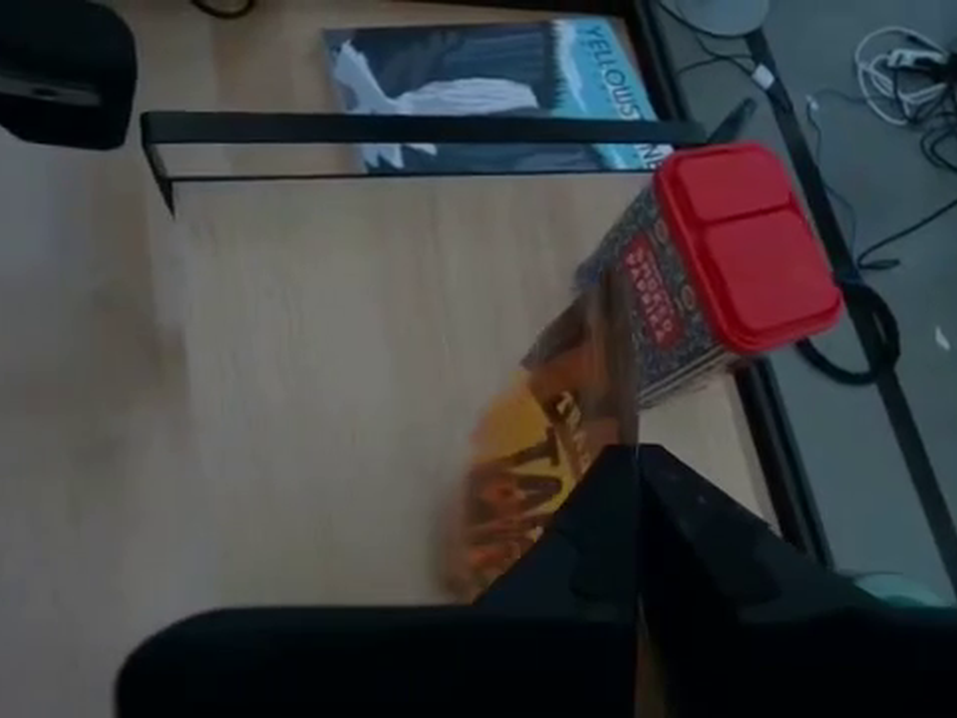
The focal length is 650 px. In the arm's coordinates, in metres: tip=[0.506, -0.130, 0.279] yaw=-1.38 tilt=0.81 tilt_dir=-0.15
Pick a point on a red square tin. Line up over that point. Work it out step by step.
Red square tin: at (740, 252)
Where the gripper would land: (488, 547)
Gap right in the picture ≈ 0.054 m
Gap up in the picture ≈ 0.077 m
Picture right, in the arm's axes = (cos(yaw), sin(yaw)) = (cos(-1.38), sin(-1.38)) = (0.190, -0.982)
Picture up, in the arm's axes = (-sin(yaw), cos(yaw)) = (0.982, 0.190)
Move = gap right × picture right + gap up × picture up = 0.054 × (0.190, -0.982) + 0.077 × (0.982, 0.190) = (0.086, -0.038) m
Goal = tip + move = (0.506, -0.130) + (0.086, -0.038) = (0.592, -0.168) m
Distance to move = √(0.086² + (-0.038)²) = 0.094 m
Lined up before moving (within 0.02 m)? 0.094 ≥ 0.02, so no
